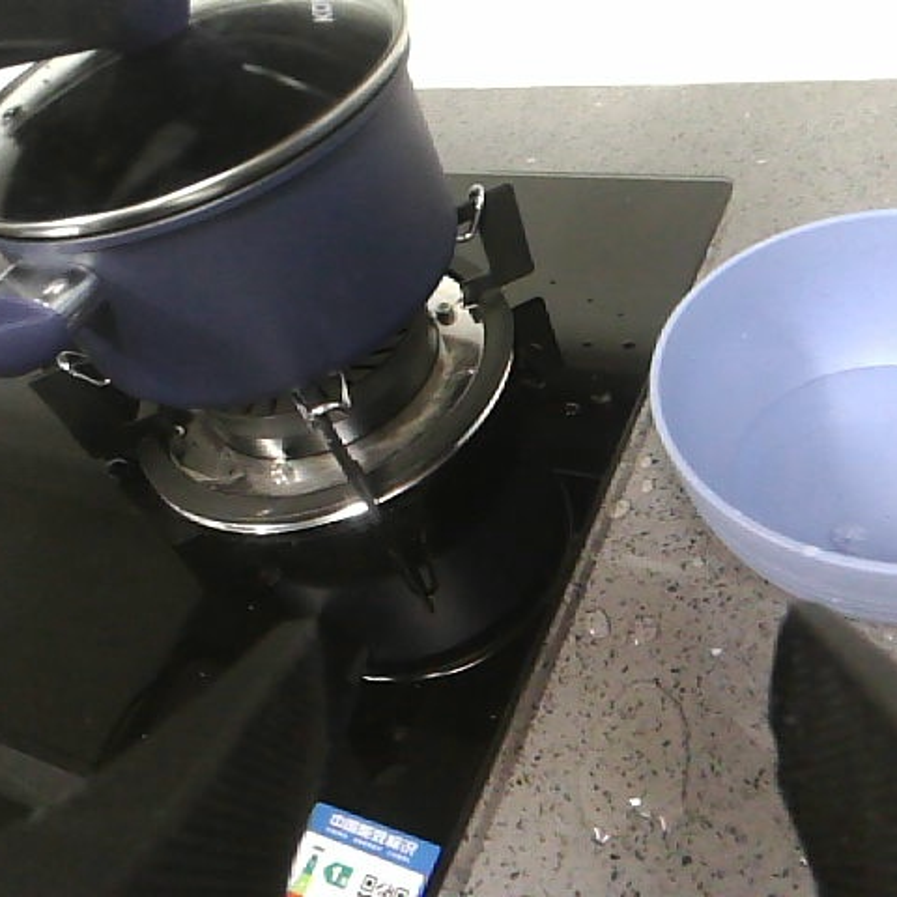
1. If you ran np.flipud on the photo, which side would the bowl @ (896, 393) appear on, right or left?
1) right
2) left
1
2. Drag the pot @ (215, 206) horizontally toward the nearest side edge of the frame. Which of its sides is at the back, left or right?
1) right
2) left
1
